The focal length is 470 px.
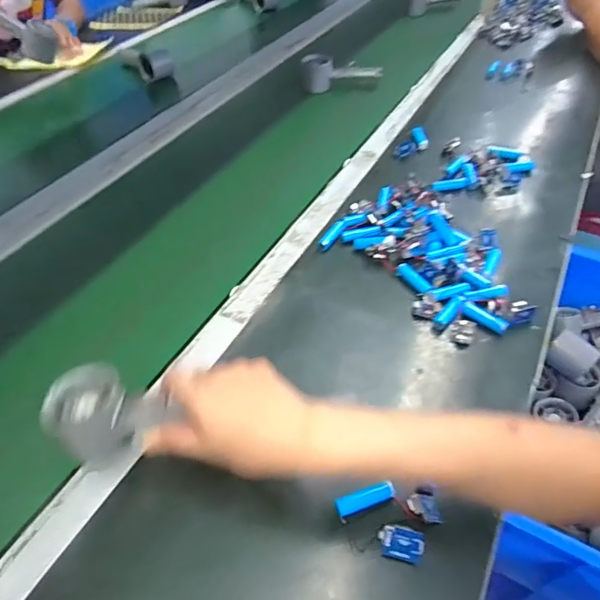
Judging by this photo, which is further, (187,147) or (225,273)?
(187,147)

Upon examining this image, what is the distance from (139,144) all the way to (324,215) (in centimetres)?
36.2

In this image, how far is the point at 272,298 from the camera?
55.4 centimetres

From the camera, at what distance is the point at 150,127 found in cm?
82.0

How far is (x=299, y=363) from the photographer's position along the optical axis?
1.753 feet

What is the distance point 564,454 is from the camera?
1.007ft

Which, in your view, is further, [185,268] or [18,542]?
[185,268]

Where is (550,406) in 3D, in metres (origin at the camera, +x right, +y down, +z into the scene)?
(0.365, 0.155, 0.682)

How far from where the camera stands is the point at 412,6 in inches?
44.29

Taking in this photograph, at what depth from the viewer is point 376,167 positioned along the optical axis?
0.734 metres

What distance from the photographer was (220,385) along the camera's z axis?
358 millimetres

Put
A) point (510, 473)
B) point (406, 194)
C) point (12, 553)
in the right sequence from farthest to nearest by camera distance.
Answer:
1. point (406, 194)
2. point (12, 553)
3. point (510, 473)

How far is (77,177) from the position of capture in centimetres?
72.3

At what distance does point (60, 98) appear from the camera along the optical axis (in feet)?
3.369

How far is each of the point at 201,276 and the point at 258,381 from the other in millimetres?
248

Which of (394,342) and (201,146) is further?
(201,146)

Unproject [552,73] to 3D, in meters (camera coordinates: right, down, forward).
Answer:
(0.556, -0.499, 1.032)

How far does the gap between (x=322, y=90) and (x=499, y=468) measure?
2.612ft

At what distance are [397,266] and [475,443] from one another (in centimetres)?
28.5

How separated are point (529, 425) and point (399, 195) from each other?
1.312 feet

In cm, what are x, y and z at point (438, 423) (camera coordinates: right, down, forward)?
(10.0, 8.9, 33.7)

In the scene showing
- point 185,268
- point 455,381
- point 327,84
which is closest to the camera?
point 455,381

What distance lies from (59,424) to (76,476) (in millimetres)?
76
